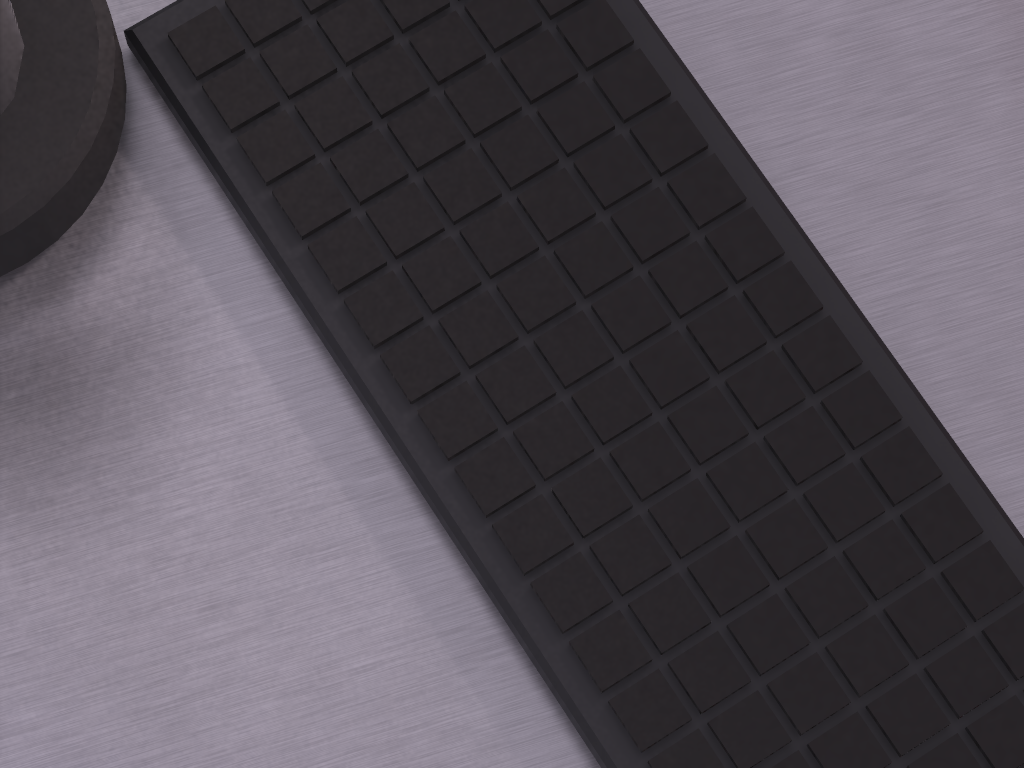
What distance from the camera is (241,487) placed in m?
0.772

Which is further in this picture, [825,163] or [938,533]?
[825,163]

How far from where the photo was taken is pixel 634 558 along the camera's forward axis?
2.462 feet

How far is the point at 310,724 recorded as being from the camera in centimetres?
75.3

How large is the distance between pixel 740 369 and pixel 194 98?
173 mm

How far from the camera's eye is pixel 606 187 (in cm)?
78.2

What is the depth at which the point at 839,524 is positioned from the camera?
2.474 ft

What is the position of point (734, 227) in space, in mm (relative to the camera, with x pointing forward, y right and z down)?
(779, 62, -44)

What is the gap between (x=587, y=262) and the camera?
0.775 meters

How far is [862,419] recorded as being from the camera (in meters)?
0.763

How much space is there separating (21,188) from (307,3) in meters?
0.101

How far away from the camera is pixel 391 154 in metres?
0.784

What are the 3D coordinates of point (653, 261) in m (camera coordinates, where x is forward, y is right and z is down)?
(0.779, 0.039, -0.034)

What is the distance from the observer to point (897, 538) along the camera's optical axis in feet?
2.471

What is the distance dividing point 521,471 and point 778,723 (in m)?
0.097

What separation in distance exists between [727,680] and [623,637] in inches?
1.17

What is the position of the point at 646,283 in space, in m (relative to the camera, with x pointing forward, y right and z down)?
(0.777, 0.037, -0.028)

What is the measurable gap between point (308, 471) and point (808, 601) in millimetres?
142

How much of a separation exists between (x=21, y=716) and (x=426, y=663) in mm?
110
